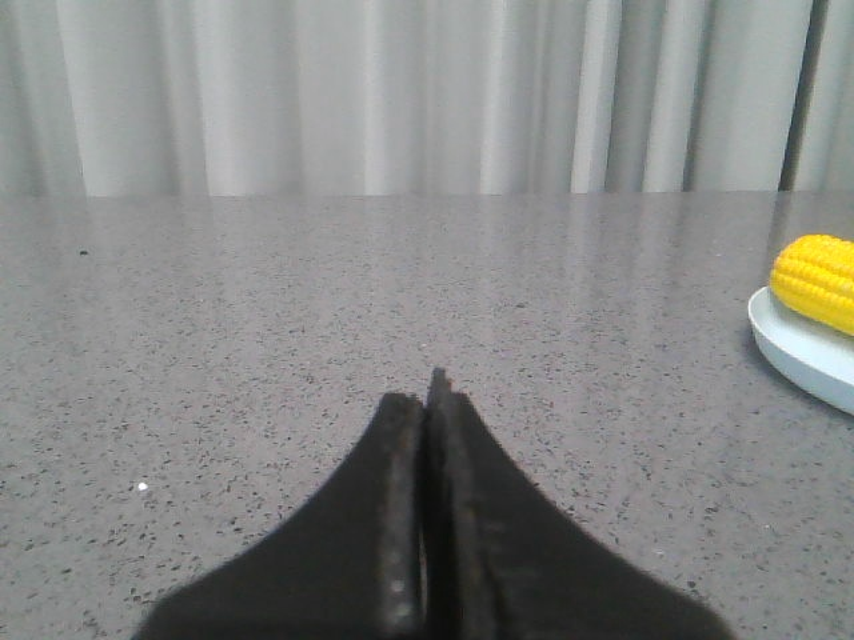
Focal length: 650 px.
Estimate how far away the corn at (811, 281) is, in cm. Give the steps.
Real span ≈ 4.9 cm
Edge pixels: (811, 235), (811, 318)
Apparent span = 318 - 235 = 83 px
Distance = focal length · real span / apparent span = 650 · 4.9 / 83 = 38.4 cm
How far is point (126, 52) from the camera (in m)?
0.680
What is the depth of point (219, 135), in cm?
70.4
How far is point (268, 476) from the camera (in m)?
0.261
